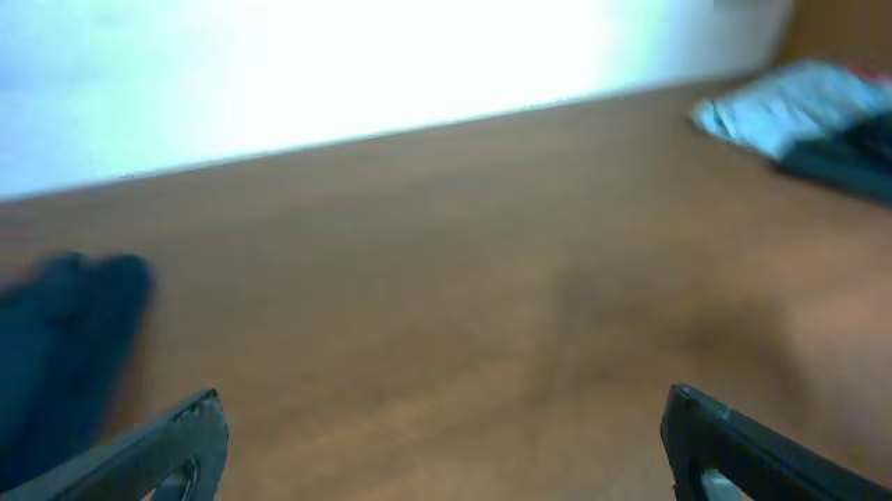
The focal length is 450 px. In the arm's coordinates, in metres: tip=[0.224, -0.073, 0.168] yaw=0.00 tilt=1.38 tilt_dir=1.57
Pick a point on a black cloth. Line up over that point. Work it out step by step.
Black cloth: at (73, 312)
Where the gripper would land: below the picture
Gap right in the picture ~ -0.250 m
Gap up in the picture ~ 0.158 m
Picture right, in the arm's axes = (cos(yaw), sin(yaw)) = (cos(0.00), sin(0.00)) = (1.000, 0.000)
Picture up, in the arm's axes = (-sin(yaw), cos(yaw)) = (0.000, 1.000)
Move = gap right * picture right + gap up * picture up = -0.250 * (1.000, 0.000) + 0.158 * (0.000, 1.000) = (-0.250, 0.158) m
Target = tip + move = (0.224, -0.073) + (-0.250, 0.158) = (-0.026, 0.085) m
Distance to move = sqrt((-0.250)**2 + 0.158**2) = 0.296 m
Already lined up (within 0.02 m)? 0.296 >= 0.02, so no
